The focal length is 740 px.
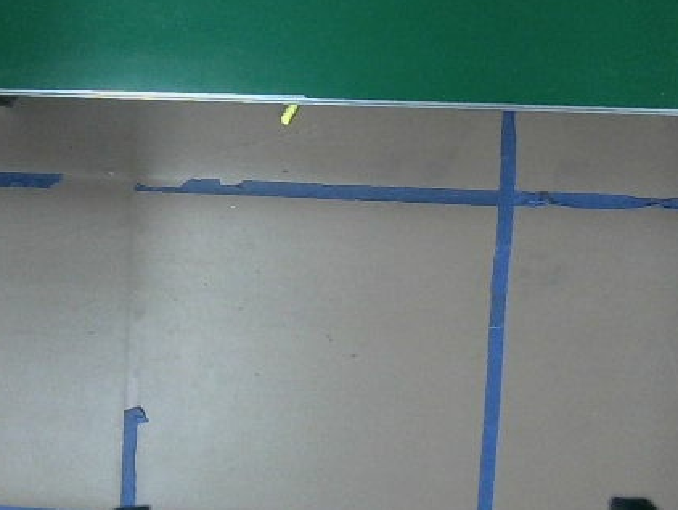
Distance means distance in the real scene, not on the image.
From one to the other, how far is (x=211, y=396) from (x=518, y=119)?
11.06 inches

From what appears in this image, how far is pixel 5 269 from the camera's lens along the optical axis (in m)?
0.52

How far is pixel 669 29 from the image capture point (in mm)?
405

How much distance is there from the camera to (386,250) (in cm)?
50.2

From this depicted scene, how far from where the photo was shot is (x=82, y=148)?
512mm

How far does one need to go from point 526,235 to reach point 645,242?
76mm

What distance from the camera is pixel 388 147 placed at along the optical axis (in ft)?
1.63

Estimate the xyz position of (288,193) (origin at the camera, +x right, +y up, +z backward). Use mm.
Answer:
(-34, 41, -504)

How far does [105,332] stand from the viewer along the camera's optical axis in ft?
1.71

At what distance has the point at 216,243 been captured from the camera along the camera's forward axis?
51.1cm

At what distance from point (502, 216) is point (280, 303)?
0.526ft

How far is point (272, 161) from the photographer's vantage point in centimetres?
50.3

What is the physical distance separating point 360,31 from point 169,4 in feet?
0.37

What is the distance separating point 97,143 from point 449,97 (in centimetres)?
24.9

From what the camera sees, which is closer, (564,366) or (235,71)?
(235,71)

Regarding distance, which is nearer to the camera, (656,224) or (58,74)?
(58,74)

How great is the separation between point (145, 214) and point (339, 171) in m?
0.14

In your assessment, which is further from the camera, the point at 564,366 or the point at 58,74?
the point at 564,366

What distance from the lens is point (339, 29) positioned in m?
0.42

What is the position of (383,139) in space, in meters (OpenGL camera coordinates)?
(0.029, 0.077, -0.496)

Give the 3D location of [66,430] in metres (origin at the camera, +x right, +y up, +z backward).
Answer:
(-0.196, -0.126, -0.531)
